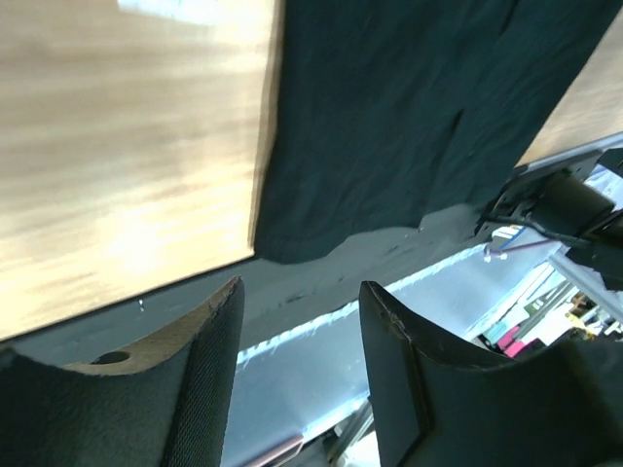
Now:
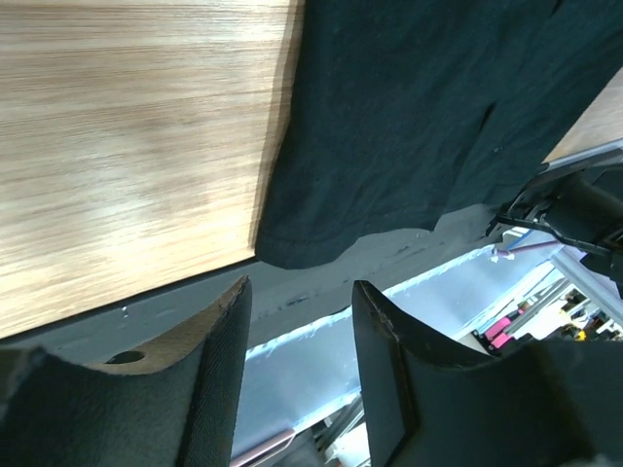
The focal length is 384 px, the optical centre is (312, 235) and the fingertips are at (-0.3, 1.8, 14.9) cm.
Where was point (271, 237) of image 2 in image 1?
[267, 236]
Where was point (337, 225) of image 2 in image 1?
[326, 224]
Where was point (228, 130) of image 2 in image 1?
[224, 141]
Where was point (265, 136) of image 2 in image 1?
[257, 146]
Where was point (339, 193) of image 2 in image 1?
[325, 194]
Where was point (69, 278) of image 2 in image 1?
[94, 273]
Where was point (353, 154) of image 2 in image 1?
[335, 159]
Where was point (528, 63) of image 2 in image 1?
[487, 75]
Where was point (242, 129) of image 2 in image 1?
[236, 140]
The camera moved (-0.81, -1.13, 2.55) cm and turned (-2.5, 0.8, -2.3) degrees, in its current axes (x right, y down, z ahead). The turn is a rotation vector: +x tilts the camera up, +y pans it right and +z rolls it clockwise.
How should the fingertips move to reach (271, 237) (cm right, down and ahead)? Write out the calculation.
In image 1: (267, 236)
Lens distortion: small
Without the rotation = (267, 236) rotated by (2.5, -0.8, 2.3) degrees = (262, 217)
Parallax in y = 217 - 237 = -20 px
Pixels from centre = 217 - 235 = -18 px
Depth = (focal length * move down - pixels from centre * move ahead) / parallax = (384 * (-1.13) - (-18) * 2.55) / (-20) = (-433.92 - (-45.9)) / (-20) = -388.02 / (-20) = 19.4 cm
Right of the camera = (x - centre x) * depth / focal length = (271 - 312) * 19.4 / 384 = -2.1 cm
Down from the camera = (y - centre y) * depth / focal length = (237 - 235) * 19.4 / 384 = 0.1 cm
From the fingertips = (right, down, depth) - fingertips = (-2.1, 0.1, 19.4) - (-0.3, 1.8, 14.9) = (-1.8, -1.7, 4.5) cm
Between the fingers? no
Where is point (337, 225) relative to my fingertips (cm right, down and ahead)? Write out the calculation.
In image 1: (326, 224)
Lens distortion: small
Without the rotation = (326, 224) rotated by (2.5, -0.8, 2.3) degrees = (321, 208)
Parallax in y = 208 - 225 = -17 px
Pixels from centre = 208 - 235 = -27 px
Depth = (focal length * move down - pixels from centre * move ahead) / parallax = (384 * (-1.13) - (-27) * 2.55) / (-17) = (-433.92 - (-68.85)) / (-17) = -365.07 / (-17) = 21.5 cm
Right of the camera = (x - centre x) * depth / focal length = (337 - 312) * 21.5 / 384 = 1.4 cm
Down from the camera = (y - centre y) * depth / focal length = (225 - 235) * 21.5 / 384 = -0.6 cm
From the fingertips = (right, down, depth) - fingertips = (1.4, -0.6, 21.5) - (-0.3, 1.8, 14.9) = (1.7, -2.4, 6.6) cm
Between the fingers? no
